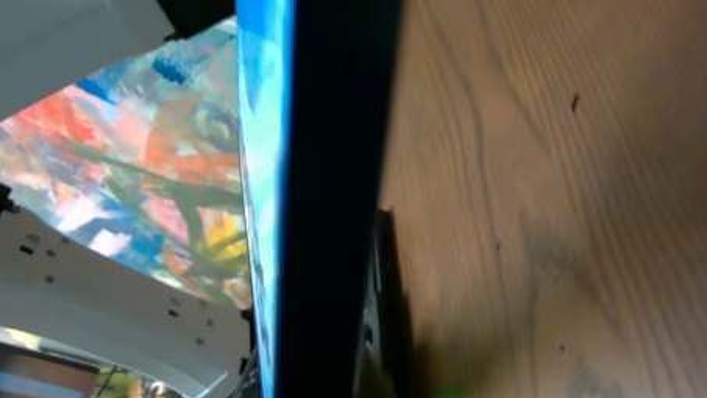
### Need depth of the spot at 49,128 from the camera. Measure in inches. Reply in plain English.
Depth: 37.7 inches.

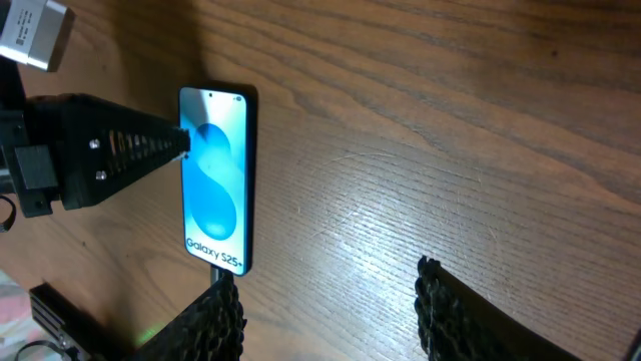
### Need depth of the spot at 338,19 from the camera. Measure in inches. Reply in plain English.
Depth: 7.9 inches.

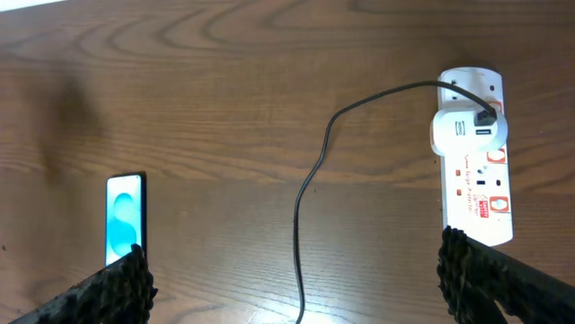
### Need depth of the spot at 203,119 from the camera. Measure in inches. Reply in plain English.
Depth: 18.1 inches.

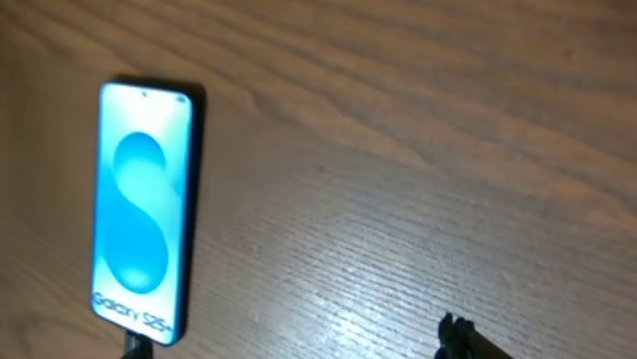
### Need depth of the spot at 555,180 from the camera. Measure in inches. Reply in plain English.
Depth: 8.8 inches.

